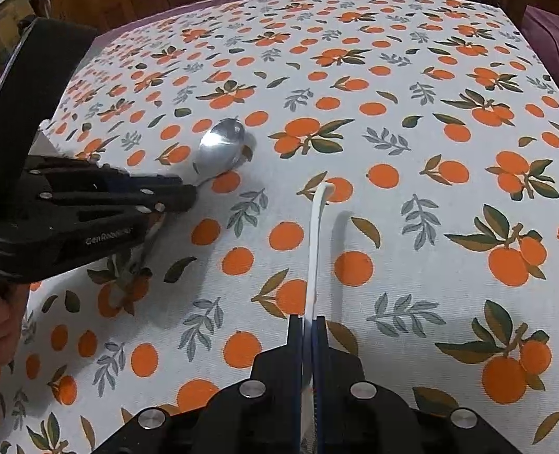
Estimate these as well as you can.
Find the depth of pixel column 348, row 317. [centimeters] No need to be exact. 16
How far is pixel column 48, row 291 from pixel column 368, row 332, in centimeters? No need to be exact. 25
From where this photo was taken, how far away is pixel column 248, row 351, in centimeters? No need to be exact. 16
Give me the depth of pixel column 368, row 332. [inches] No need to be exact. 6
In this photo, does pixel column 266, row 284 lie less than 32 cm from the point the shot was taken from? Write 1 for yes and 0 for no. 1
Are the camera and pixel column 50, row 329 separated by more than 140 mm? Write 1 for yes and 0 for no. 1
